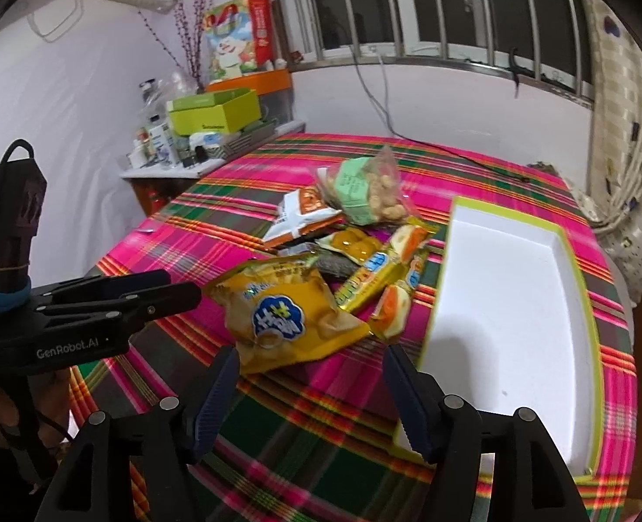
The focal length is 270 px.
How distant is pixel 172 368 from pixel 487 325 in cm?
27.1

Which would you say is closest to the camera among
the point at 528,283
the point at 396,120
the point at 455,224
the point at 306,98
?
the point at 528,283

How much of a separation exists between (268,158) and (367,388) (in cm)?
52.8

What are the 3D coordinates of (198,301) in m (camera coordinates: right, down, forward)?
(-0.076, 0.025, 0.154)

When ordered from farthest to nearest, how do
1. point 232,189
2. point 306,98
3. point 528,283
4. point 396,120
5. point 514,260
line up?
point 306,98
point 396,120
point 232,189
point 514,260
point 528,283

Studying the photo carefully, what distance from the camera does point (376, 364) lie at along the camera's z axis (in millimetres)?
184

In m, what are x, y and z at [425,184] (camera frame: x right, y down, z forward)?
(0.164, -0.122, 0.390)

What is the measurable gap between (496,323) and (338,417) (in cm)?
14.9

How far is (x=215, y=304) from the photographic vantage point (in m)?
0.248

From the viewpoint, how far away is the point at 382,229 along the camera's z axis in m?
0.260

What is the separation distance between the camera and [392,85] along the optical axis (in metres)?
0.679

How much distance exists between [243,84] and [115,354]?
865 mm

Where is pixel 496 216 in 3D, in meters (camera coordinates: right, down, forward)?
(0.210, -0.056, 0.269)

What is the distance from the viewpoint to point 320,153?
0.546 metres

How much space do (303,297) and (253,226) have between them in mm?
201

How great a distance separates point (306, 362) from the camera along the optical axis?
0.627 ft

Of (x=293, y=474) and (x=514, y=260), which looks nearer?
(x=293, y=474)

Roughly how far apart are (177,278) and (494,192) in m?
0.479

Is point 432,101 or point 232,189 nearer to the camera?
point 232,189

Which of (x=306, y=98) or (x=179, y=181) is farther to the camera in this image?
(x=179, y=181)

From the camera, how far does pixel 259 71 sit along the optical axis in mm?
717

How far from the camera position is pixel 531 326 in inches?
6.96

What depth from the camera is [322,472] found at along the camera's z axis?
12.8cm
